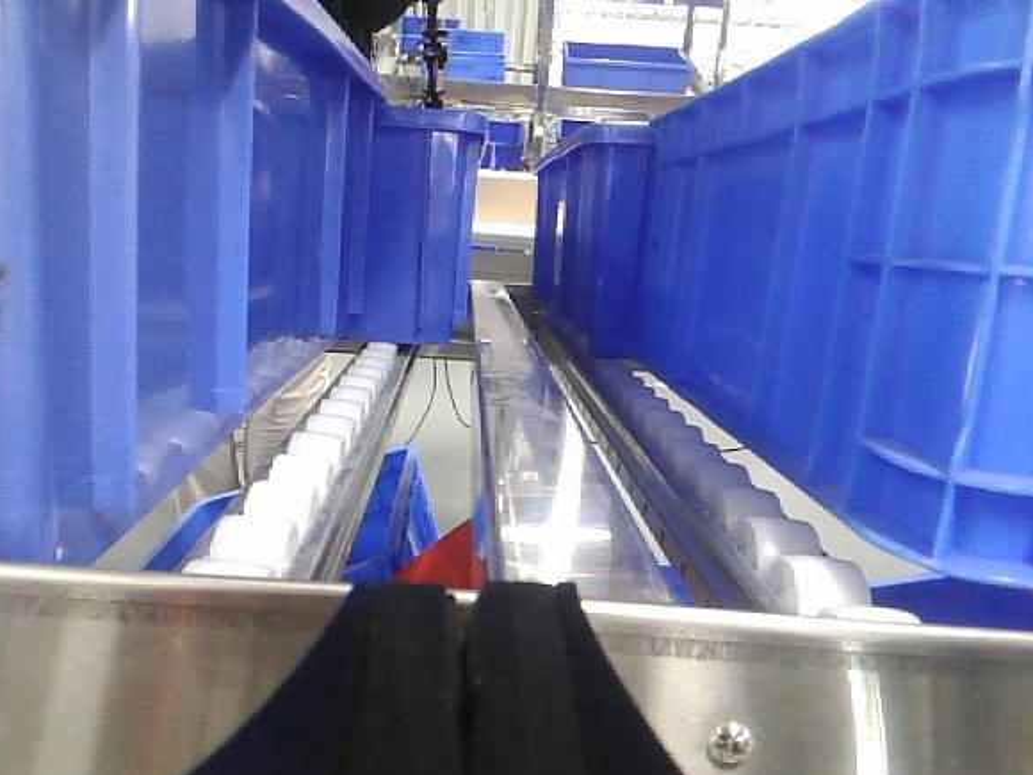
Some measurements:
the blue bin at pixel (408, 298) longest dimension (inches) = 6.8
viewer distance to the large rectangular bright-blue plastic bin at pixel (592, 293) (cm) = 65.1
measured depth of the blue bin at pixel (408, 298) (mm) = 681
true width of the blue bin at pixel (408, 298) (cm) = 7.9
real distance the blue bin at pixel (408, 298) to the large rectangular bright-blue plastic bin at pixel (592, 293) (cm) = 14.1
